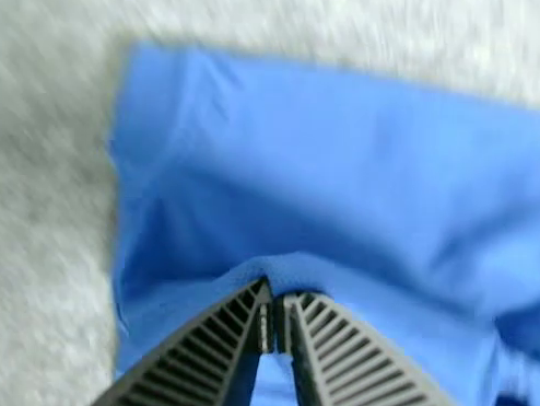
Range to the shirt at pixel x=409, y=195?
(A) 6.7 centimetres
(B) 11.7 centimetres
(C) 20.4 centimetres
C
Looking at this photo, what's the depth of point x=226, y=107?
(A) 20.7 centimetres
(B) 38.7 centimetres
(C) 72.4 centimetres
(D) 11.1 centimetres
A
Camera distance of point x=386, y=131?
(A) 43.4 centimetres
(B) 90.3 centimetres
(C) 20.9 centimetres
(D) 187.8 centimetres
C
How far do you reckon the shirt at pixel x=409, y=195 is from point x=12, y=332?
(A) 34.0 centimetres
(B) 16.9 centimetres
B
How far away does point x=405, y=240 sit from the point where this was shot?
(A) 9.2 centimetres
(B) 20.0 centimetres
B
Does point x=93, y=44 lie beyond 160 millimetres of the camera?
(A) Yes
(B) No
A
